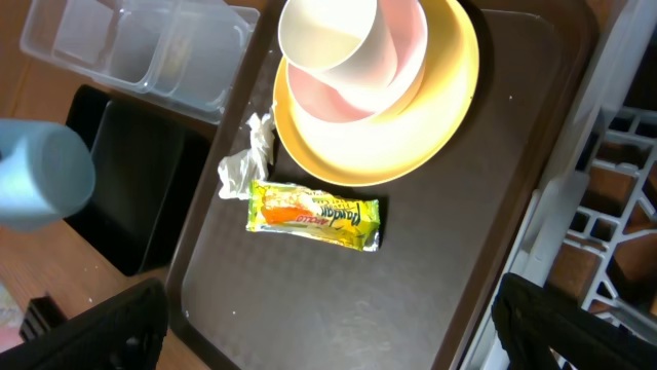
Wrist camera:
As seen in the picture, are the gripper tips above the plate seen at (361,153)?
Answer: No
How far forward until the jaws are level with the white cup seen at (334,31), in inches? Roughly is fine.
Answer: 7 inches
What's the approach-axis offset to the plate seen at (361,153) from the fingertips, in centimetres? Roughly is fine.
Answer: 21 centimetres
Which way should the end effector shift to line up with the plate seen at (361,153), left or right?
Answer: Right
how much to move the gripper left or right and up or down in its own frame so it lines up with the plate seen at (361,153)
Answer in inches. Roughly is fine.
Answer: Right: 1 inch, down: 1 inch
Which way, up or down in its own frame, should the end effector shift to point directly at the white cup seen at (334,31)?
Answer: Up
